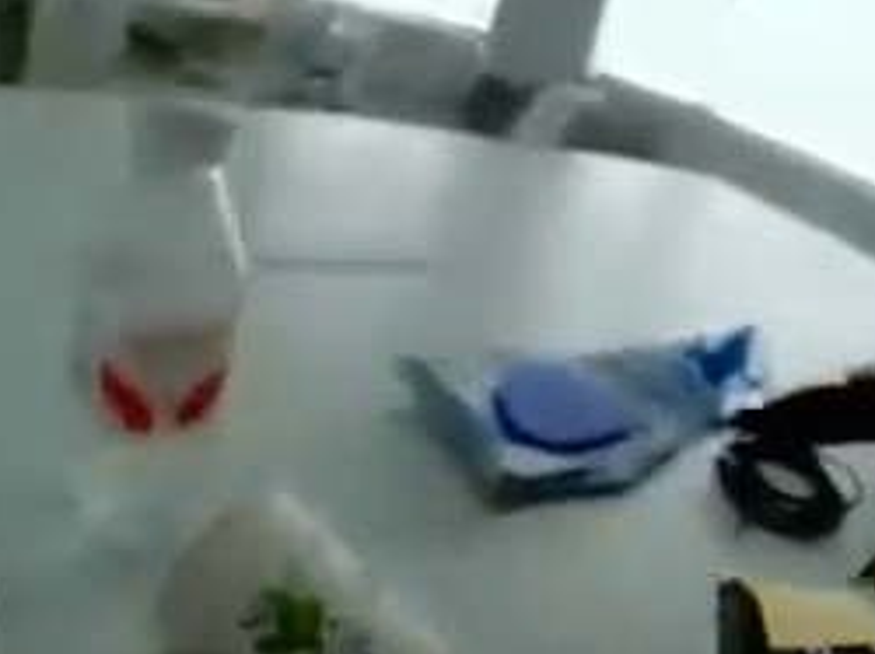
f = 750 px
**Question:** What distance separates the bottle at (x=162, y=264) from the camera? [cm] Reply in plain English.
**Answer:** Seen from the camera, the bottle at (x=162, y=264) lies at a depth of 23.5cm.

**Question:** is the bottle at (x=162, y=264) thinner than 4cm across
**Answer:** No.

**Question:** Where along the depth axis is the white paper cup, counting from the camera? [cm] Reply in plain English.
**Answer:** The white paper cup is at a depth of 20.3cm.

